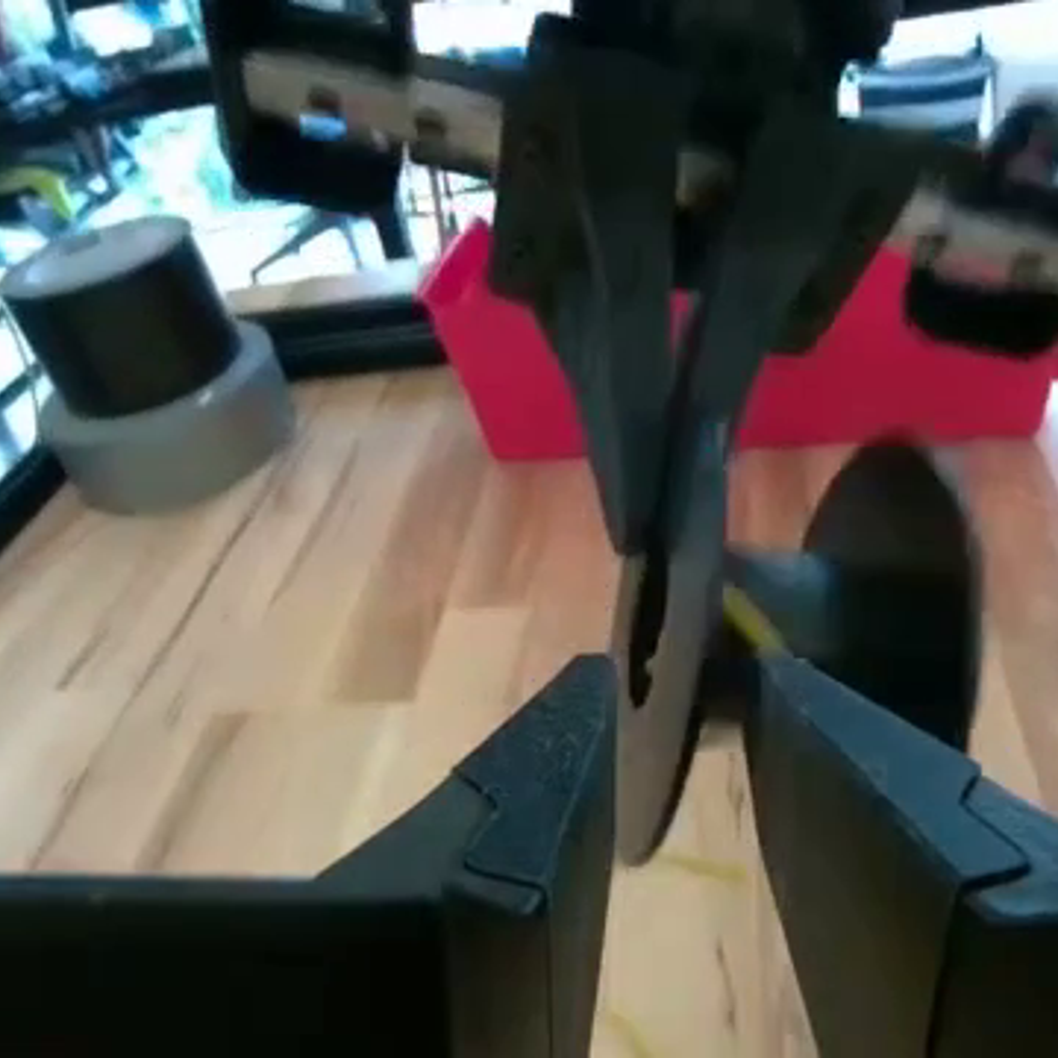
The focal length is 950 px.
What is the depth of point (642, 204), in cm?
15.9
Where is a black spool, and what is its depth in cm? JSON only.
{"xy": [119, 307], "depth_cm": 47.6}
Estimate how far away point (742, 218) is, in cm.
16.0
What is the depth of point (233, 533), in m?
0.494
